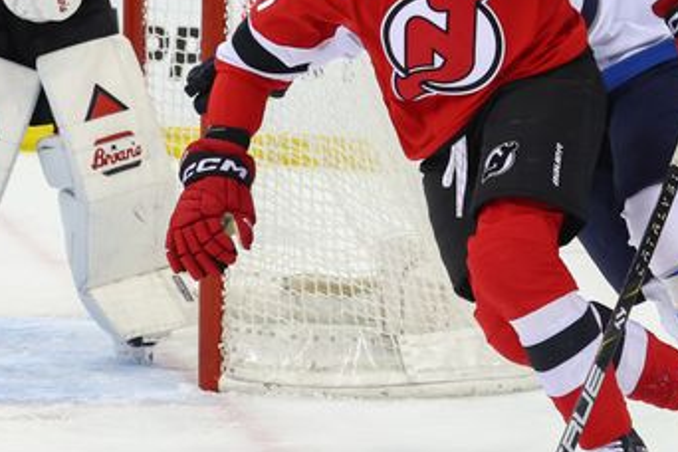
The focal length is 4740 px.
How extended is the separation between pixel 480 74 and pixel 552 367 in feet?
1.26

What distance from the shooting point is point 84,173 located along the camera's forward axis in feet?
29.1

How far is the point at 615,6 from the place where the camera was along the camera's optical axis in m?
6.70

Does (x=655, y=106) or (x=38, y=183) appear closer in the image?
(x=655, y=106)

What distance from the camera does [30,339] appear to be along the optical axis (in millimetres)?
9528

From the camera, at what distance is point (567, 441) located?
583 cm

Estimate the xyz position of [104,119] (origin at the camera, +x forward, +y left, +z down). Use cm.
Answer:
(886, 44, -20)

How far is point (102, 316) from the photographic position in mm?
8876

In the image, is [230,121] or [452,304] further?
[452,304]

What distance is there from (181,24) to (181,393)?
2.73m

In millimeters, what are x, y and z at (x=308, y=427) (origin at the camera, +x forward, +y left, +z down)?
(7738, 50, 328)

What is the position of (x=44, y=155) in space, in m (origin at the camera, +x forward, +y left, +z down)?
(9.08, 0.56, -0.13)

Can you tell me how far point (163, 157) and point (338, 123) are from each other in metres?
0.34

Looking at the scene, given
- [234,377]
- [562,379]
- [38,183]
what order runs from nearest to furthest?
[562,379] → [234,377] → [38,183]

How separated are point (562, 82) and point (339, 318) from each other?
2.58 metres

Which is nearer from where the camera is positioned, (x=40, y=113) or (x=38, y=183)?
(x=40, y=113)

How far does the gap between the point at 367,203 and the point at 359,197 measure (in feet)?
0.14

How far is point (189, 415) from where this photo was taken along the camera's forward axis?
7.95 metres

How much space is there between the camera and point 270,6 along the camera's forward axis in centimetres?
611

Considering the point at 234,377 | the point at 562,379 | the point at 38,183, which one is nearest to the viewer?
the point at 562,379

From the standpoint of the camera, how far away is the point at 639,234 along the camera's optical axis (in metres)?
6.59

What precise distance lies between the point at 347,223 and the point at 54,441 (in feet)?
4.21

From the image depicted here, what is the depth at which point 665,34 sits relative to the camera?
677 centimetres
